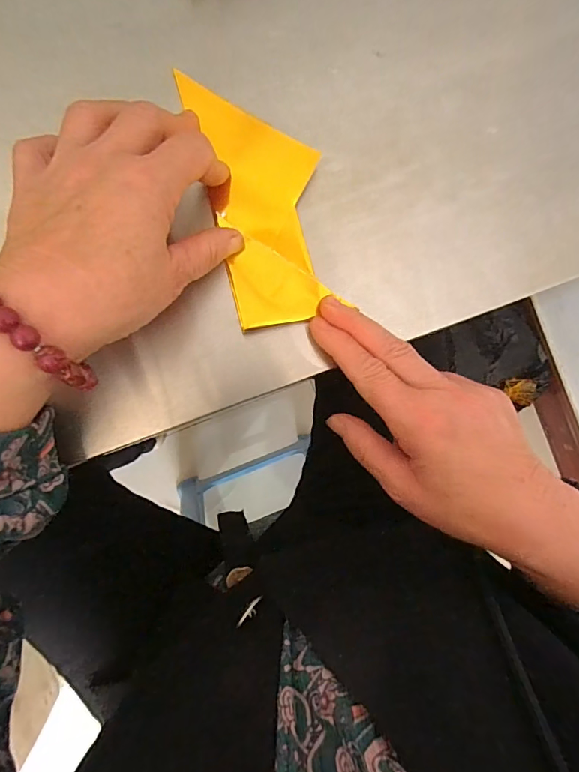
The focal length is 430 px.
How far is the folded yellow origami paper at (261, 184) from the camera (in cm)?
26.5
